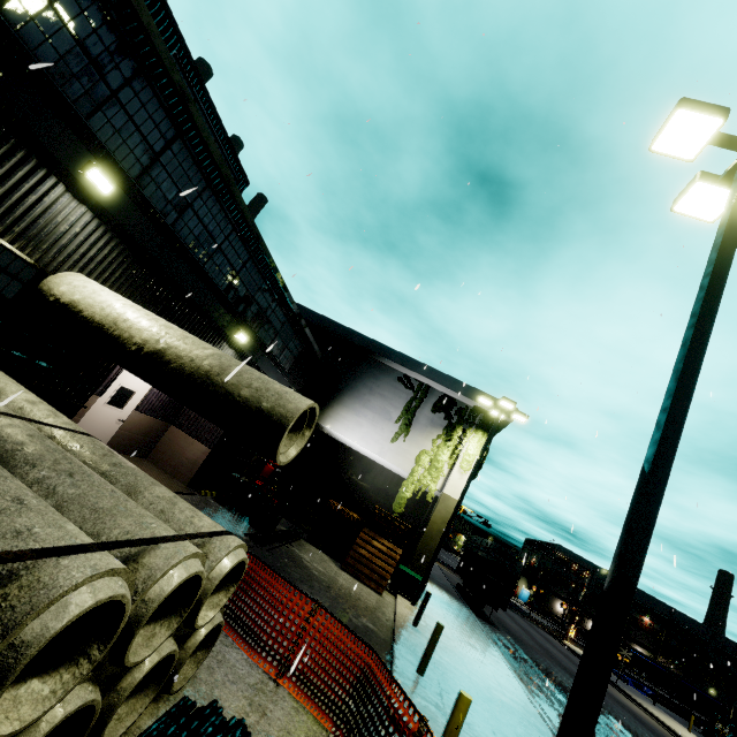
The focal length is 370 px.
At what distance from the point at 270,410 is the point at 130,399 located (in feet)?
30.3

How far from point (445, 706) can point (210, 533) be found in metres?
7.56

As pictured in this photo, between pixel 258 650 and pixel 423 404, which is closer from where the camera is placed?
pixel 258 650

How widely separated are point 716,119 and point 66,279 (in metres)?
10.5

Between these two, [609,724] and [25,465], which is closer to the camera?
[25,465]

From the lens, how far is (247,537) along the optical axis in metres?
12.1

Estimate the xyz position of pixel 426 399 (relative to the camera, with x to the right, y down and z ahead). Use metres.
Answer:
(3.35, 1.76, 21.23)

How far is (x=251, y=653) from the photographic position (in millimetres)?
6109

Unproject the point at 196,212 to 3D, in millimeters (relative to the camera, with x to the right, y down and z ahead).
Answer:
(-4099, -3715, 8773)

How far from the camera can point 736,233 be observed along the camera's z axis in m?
4.68

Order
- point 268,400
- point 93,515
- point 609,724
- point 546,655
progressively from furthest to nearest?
1. point 546,655
2. point 609,724
3. point 268,400
4. point 93,515

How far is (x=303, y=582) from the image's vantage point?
36.1 ft

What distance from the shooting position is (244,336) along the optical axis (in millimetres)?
12164

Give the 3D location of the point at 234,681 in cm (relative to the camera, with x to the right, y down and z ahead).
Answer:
(-191, 445, 524)

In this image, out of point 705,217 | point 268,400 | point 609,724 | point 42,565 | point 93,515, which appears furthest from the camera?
point 609,724

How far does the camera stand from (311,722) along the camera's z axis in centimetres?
534

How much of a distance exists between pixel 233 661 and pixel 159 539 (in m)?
3.82

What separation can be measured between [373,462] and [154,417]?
14.2 m

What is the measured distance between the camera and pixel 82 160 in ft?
20.2

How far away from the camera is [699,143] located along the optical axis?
17.9 feet

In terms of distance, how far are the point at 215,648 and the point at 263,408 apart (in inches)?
153

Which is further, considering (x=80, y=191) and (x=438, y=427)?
(x=438, y=427)

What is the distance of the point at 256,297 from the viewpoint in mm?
12336
